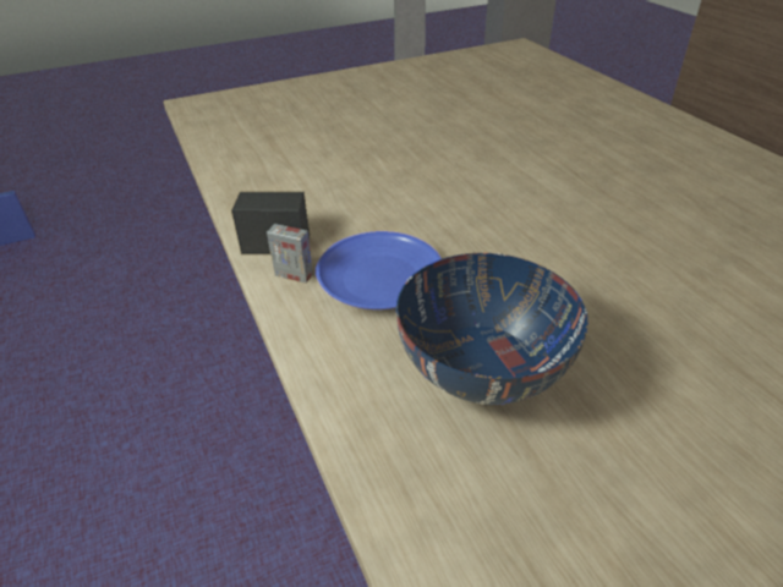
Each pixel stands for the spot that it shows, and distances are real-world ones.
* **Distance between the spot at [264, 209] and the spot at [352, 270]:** 6.8 in
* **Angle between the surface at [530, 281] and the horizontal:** 77 degrees
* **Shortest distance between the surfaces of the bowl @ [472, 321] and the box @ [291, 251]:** 7.9 in
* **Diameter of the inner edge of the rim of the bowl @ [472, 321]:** 9.1 in
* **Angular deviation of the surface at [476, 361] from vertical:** 90 degrees
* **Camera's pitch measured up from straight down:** 50 degrees
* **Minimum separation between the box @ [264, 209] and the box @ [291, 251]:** 1.4 in
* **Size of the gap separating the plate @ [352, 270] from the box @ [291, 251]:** 0.3 in
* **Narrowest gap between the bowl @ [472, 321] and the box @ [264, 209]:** 10.2 in
